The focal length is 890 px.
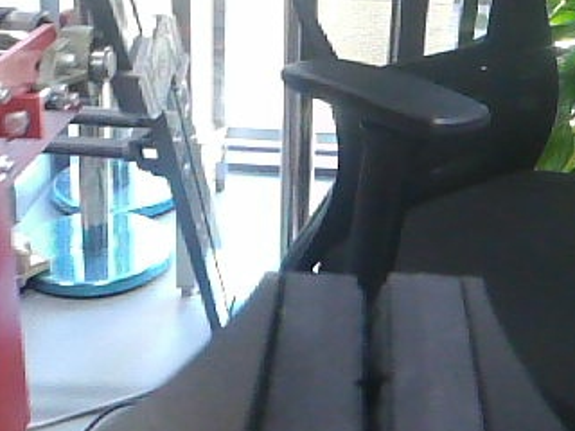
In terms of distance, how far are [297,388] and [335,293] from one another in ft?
0.063

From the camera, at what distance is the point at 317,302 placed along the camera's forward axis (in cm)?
10.7

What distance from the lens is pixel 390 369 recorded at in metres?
0.094

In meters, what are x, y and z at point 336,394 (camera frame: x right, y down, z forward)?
(0.005, 0.018, 0.091)

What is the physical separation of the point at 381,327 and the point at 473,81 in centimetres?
112.8

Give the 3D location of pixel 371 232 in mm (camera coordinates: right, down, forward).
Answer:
(82, 16, 864)

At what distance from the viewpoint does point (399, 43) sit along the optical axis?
1.254 meters

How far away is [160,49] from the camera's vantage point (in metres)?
0.921

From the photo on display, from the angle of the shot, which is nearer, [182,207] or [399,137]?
[399,137]

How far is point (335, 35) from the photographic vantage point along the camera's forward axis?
49.39 inches

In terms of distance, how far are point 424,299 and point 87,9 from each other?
2.377 feet

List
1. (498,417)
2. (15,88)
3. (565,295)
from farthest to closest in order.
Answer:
(565,295) > (15,88) > (498,417)

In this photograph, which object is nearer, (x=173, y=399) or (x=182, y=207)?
(x=173, y=399)

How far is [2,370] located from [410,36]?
74.5 cm

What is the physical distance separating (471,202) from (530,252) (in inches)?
6.16

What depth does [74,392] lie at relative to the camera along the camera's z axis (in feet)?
4.968

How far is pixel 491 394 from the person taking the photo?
0.298 ft

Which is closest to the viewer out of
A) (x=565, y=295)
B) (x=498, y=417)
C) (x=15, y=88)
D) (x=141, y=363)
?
(x=498, y=417)

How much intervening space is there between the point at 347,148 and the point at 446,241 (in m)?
0.179

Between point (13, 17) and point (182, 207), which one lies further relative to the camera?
point (182, 207)

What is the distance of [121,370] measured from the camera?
5.154 feet

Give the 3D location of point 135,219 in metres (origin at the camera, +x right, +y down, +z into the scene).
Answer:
(-0.335, 0.008, 2.002)

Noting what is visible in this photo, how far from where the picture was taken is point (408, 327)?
101 millimetres
